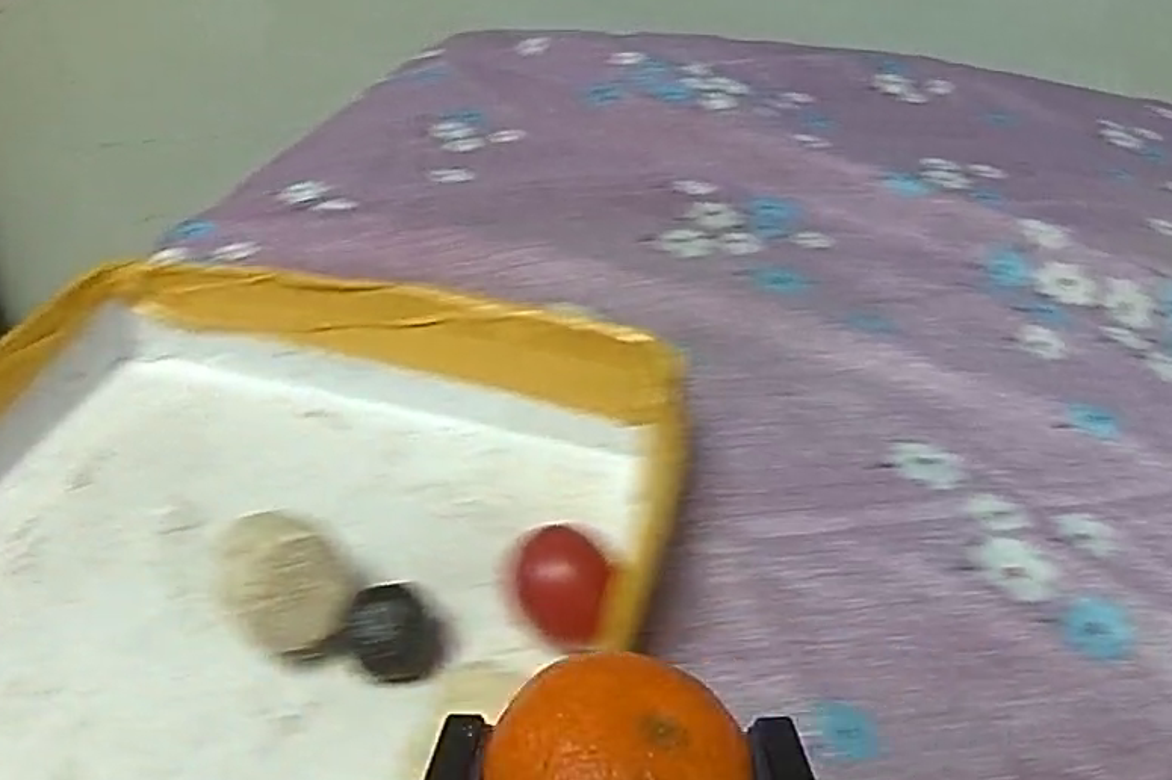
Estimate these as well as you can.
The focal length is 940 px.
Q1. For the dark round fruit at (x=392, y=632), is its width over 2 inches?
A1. no

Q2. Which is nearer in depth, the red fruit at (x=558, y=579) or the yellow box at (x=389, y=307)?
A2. the red fruit

